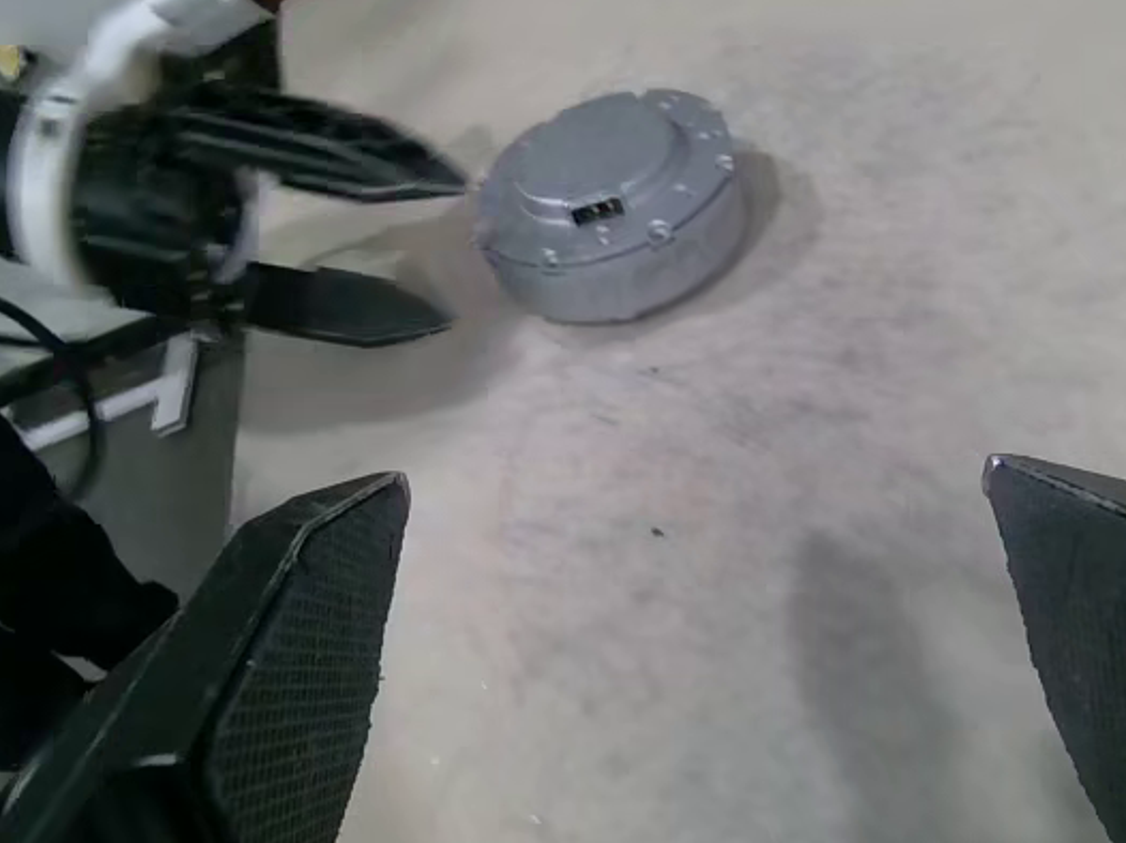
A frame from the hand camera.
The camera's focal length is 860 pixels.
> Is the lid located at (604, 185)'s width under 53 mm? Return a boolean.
false
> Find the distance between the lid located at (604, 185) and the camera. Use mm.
258 mm
